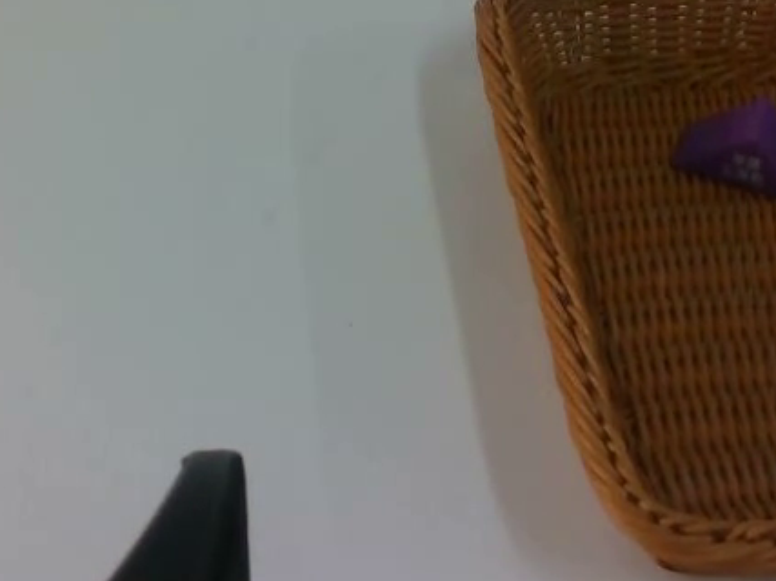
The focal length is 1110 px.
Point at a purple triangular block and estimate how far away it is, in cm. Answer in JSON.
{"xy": [747, 149], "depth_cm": 49.7}
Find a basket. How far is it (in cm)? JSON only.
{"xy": [695, 295], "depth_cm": 47.8}
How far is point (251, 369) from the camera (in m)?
0.474
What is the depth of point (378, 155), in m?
0.553
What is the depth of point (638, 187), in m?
0.520
